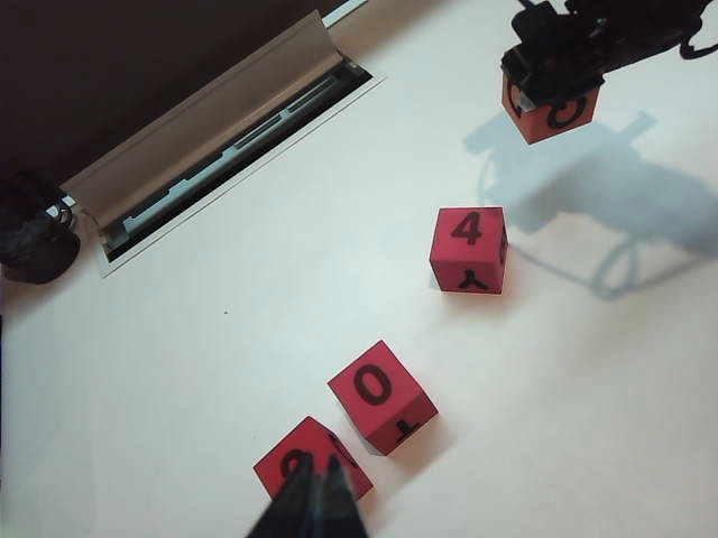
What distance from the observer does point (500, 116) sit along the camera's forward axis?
0.512 meters

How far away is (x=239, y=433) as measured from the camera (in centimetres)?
41.8

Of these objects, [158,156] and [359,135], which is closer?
[359,135]

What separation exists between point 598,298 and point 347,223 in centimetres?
23.6

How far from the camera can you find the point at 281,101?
0.644 metres

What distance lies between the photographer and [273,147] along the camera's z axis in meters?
0.601

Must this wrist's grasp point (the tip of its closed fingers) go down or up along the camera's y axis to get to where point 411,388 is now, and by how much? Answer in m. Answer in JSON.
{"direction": "down", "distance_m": 0.041}

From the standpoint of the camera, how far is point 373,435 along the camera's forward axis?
336mm

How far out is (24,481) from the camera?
1.509 ft

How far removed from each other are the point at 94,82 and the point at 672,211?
1.913 ft

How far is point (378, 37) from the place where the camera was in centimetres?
64.8

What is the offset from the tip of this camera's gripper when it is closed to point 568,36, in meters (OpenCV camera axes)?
(0.119, -0.167, 0.187)

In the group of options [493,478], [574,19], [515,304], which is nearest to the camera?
[574,19]

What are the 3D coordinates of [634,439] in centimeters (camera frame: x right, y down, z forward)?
(17.0, 10.9, 32.8)

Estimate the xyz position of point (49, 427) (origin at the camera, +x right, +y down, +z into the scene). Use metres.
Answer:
(-0.301, 0.149, 0.483)

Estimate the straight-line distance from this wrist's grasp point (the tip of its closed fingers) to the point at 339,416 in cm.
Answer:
31.4

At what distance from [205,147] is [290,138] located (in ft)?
0.395

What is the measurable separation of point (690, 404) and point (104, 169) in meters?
0.620

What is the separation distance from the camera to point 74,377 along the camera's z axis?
0.507 m

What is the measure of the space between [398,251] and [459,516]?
222mm

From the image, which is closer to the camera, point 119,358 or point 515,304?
point 515,304

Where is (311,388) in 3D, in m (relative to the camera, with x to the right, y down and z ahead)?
(-0.047, 0.097, 0.419)

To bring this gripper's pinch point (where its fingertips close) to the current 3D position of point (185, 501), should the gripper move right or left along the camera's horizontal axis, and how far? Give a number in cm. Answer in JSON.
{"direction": "left", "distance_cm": 13.4}

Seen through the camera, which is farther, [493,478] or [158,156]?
[158,156]

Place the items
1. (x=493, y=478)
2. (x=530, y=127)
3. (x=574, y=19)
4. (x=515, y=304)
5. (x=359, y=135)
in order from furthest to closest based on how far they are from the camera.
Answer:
(x=359, y=135) → (x=515, y=304) → (x=530, y=127) → (x=493, y=478) → (x=574, y=19)

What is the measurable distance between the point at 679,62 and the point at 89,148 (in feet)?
2.075

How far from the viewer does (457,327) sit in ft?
1.336
